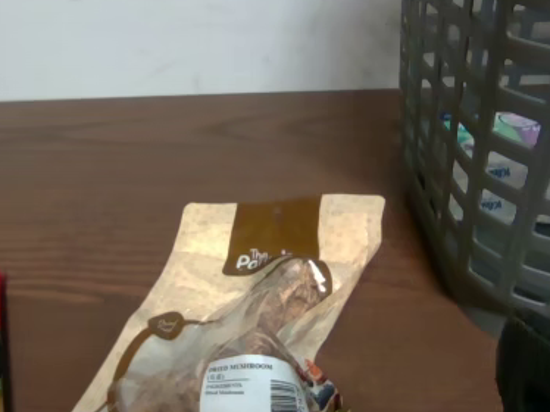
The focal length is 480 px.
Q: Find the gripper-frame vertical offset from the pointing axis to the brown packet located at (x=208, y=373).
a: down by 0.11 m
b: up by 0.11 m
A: a: down by 0.11 m
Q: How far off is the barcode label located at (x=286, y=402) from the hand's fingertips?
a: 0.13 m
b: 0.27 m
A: a: 0.13 m
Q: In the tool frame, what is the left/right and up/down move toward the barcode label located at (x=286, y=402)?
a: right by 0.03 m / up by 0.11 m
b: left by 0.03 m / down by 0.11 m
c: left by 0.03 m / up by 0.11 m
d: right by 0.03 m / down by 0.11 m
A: d: right by 0.03 m / down by 0.11 m
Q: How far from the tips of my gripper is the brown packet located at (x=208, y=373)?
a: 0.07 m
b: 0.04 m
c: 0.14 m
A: c: 0.14 m
